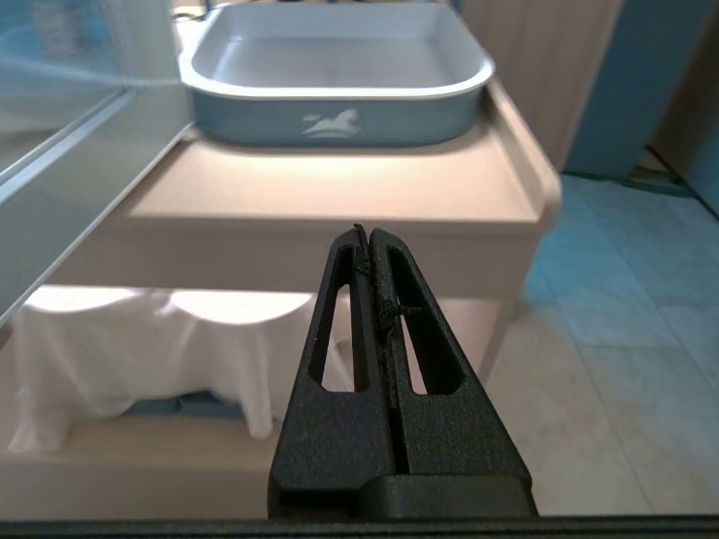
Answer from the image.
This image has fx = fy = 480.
Input: What is the distance between the camera and pixel [620, 136]?
[1] 3.3 ft
[2] 6.6 ft
[3] 13.0 ft
Output: [2] 6.6 ft
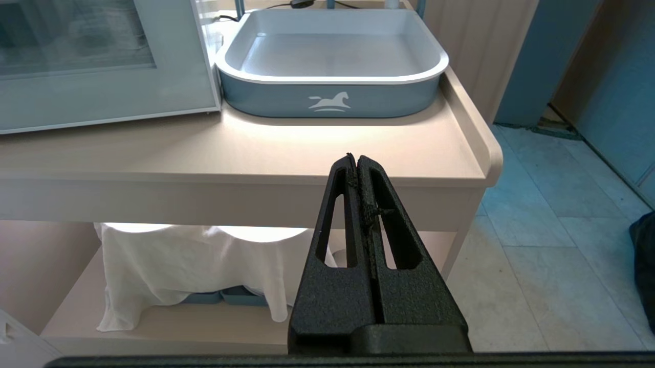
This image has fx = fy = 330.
Input: What is the distance between the camera and pixel [389, 155]?
[1] 1.3 ft
[2] 0.9 ft
Output: [1] 1.3 ft
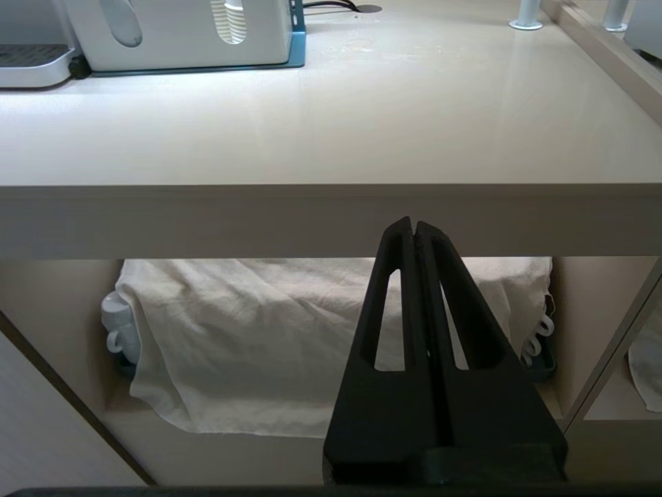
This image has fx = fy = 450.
Input: What is the distance between the camera and pixel [227, 76]?
[1] 1.0 ft
[2] 2.1 ft
[3] 4.5 ft
[4] 9.5 ft
Output: [2] 2.1 ft
